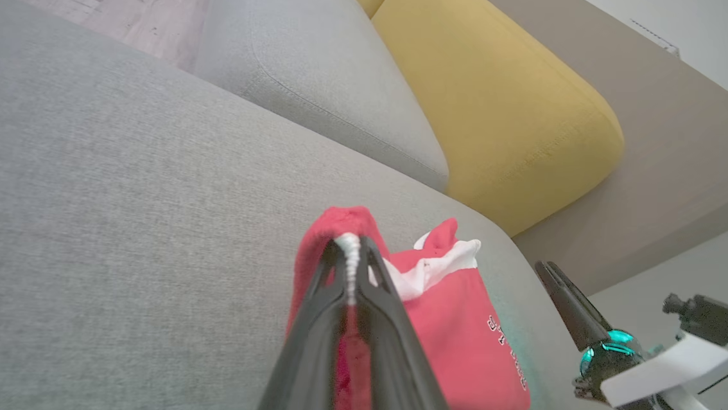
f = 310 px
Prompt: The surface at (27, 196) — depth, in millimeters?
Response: 137 millimeters or so.

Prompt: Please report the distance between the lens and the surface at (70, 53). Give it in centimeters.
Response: Maybe 21.4 centimeters.

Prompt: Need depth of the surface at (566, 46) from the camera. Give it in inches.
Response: I'd estimate 42.2 inches.

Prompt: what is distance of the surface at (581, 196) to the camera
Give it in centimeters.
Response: The camera is 88.6 centimeters from the surface at (581, 196).

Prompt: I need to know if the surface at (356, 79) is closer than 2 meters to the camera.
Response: yep

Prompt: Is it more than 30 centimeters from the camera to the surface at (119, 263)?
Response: nope

